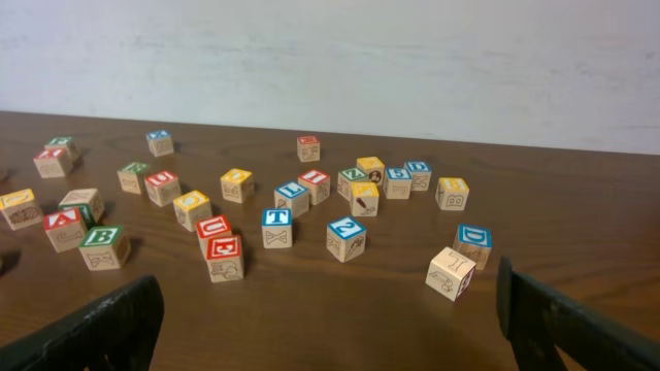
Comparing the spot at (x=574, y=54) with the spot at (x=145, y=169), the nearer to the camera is the spot at (x=145, y=169).
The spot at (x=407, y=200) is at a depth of 43.9 cm.
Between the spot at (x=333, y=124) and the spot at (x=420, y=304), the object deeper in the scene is the spot at (x=333, y=124).
